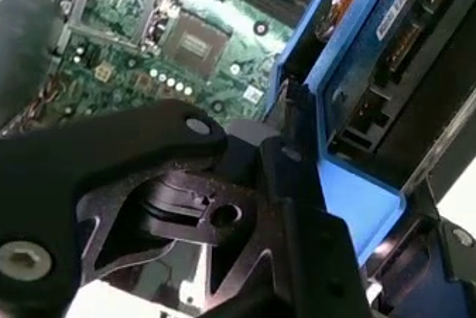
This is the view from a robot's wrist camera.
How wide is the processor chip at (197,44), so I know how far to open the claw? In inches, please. approx. 1.6 in
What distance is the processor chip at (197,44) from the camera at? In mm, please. approx. 432 mm
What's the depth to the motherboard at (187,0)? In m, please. approx. 0.416 m
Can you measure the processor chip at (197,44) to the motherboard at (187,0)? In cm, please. approx. 3.3 cm
